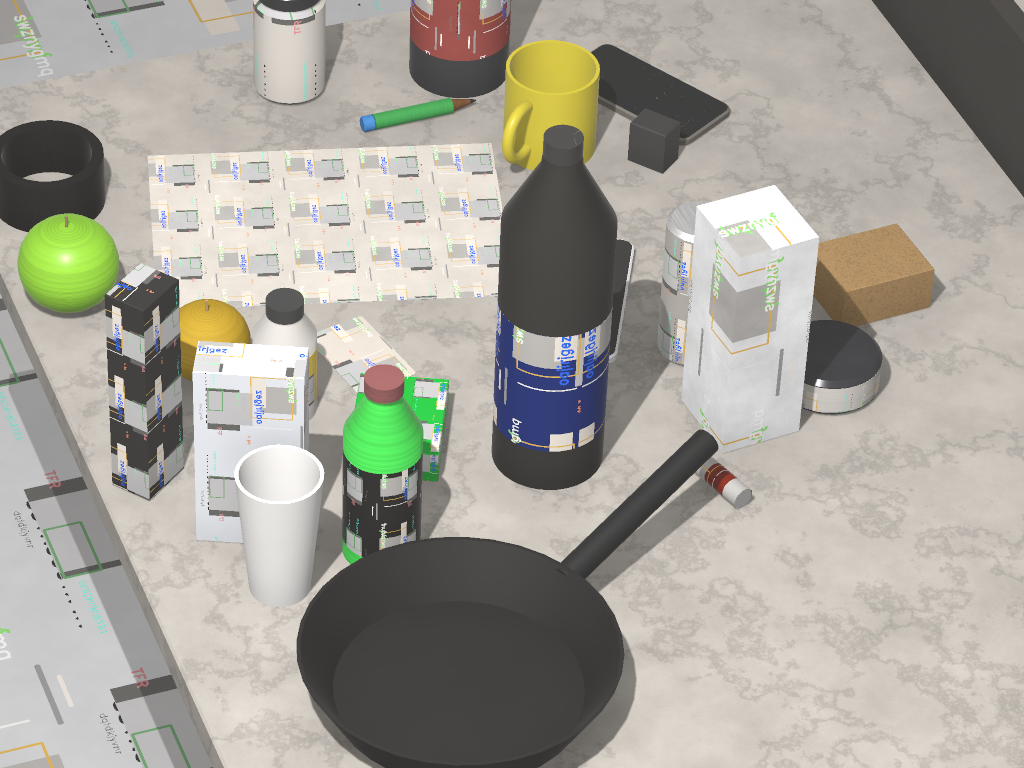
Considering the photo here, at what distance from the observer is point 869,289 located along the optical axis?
3.287m

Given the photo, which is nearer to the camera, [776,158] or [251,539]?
[251,539]

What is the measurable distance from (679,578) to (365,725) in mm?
290

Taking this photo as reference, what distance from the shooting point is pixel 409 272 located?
3343 mm

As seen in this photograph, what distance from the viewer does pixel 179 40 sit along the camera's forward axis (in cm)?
511.5

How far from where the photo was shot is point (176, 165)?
11.299 ft

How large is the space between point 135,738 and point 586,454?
1169 millimetres

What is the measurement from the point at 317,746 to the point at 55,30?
7.732 ft

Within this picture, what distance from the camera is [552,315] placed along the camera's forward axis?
119.22 inches

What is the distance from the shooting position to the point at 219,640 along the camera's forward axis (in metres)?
3.001

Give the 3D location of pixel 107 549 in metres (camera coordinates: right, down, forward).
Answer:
(-0.441, 0.180, 4.384)

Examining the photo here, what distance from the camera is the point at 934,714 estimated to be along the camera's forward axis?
296.6 cm

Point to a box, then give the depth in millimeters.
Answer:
(144, 381), 3037 millimeters

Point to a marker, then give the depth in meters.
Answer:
(412, 113), 3.493 meters

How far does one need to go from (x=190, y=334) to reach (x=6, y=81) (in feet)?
6.298

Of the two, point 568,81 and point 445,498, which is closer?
point 445,498

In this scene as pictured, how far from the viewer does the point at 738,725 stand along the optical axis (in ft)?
9.681

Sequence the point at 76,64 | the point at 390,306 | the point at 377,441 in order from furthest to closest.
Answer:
1. the point at 76,64
2. the point at 390,306
3. the point at 377,441

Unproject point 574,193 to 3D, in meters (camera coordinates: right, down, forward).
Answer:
(0.046, -0.141, 2.983)
